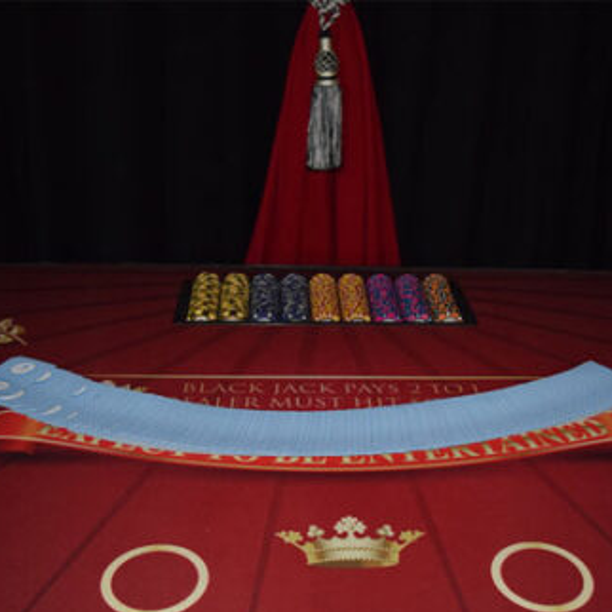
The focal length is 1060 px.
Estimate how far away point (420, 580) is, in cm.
103.9
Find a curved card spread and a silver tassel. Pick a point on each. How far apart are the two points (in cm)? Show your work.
Curved card spread: pixel (301, 426), depth ≈ 125.6 cm
Silver tassel: pixel (325, 111), depth ≈ 160.1 cm
Offset in the image plane ≈ 46.4 cm
Depth offset = 160.1 - 125.6 = 34.5 cm
Total distance = √(offset in the image plane² + depth offset²) = √(46.4² + 34.5²) = 57.8 cm
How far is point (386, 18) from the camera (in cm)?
199.9
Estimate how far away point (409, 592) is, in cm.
102.7
